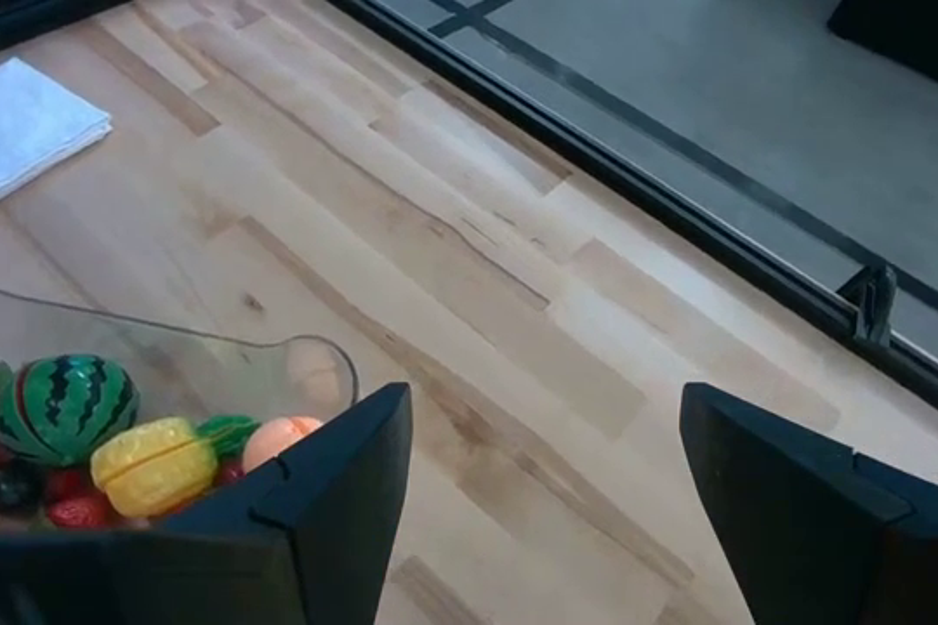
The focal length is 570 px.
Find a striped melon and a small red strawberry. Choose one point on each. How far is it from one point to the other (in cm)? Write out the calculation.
Striped melon: pixel (68, 400), depth ~ 28.8 cm
Small red strawberry: pixel (80, 513), depth ~ 28.6 cm
Difference across the image ~ 5.8 cm
Depth difference = 28.8 - 28.6 = 0.2 cm
Total distance = sqrt(difference across the image**2 + depth difference**2) = sqrt(5.8**2 + 0.2**2) = 5.8 cm
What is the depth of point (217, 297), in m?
0.396
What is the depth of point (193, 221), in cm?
42.7
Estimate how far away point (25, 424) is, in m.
0.281
